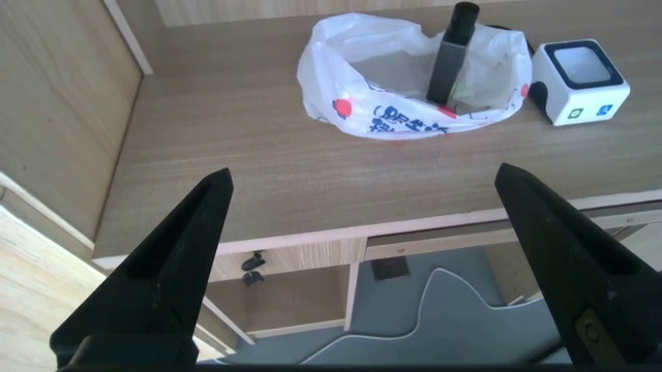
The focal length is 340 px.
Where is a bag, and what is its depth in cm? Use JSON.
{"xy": [366, 62], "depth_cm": 53.6}
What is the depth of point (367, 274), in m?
1.095
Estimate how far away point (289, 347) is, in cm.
97.2
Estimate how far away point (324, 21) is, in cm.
47.0
